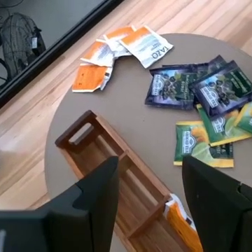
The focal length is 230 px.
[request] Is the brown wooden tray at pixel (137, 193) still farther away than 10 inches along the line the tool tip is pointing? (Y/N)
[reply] N
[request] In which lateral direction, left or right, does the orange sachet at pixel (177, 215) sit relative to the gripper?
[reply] right
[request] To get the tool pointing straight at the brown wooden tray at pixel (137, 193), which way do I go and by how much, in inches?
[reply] left: 0; down: 5
